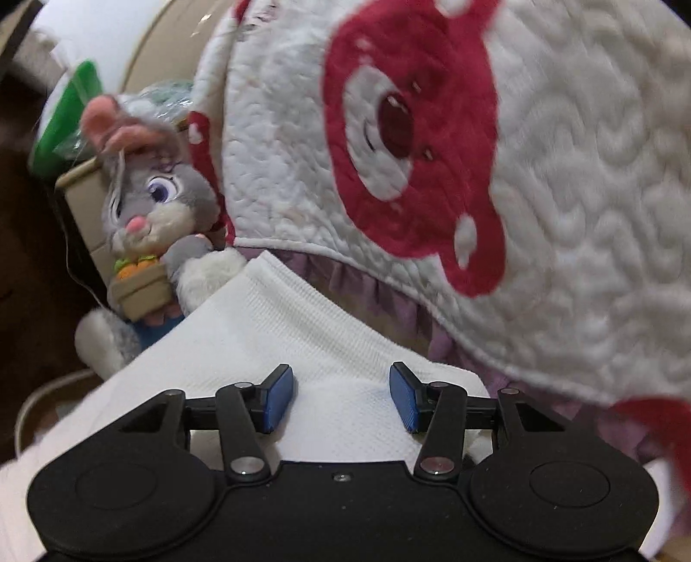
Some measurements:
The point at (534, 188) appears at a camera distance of 16.5 cm.
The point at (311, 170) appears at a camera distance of 35.9 cm.
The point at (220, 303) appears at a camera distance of 17.8 cm.
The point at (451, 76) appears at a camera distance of 16.9 cm.
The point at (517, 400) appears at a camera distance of 8.5 cm.
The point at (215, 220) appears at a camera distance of 49.0 cm.
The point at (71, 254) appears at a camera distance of 45.7 cm.
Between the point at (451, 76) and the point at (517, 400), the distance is 20.1 cm.
